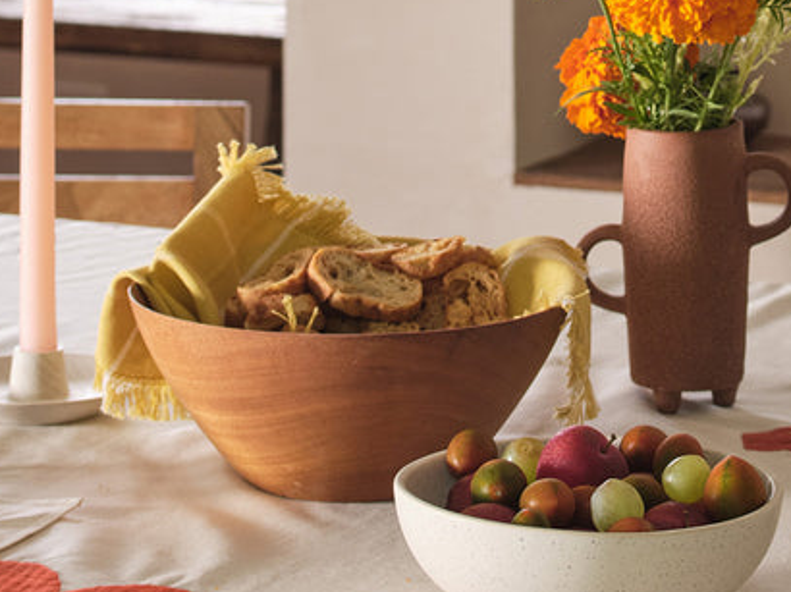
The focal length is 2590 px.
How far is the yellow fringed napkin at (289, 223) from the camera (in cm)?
149.6
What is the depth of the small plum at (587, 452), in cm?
120.1
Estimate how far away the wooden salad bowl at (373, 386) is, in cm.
135.3
